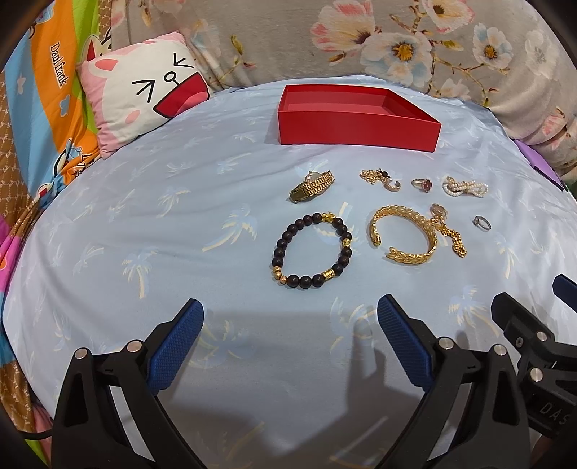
What distance is point (460, 241) from the camera at? Tell me briefly. Answer: Point (460, 241) sits about 6.1 in away.
i need the depth for point (382, 185)
Tell me briefly. Answer: About 8.5 in from the camera.
Which has the larger distance to the camera, point (137, 303) or point (155, 92)? Tell me briefly. Answer: I think point (155, 92).
From the camera, how far is point (280, 366)? Tell me briefly. Answer: I'd estimate 4.3 in.
What distance is point (243, 252) from the camera at? Tell me briefly. Answer: About 6.5 in from the camera.
Please estimate how far point (243, 252) lies from point (280, 366). Tell me briefly. Answer: Just about 3.5 in.
what is distance of point (249, 235) to the camera
Tell me briefly. Answer: Point (249, 235) sits about 7.0 in away.
What's the straight distance from point (382, 185) over to point (155, 92)? Tell me briefly. Answer: Just about 22.0 in.
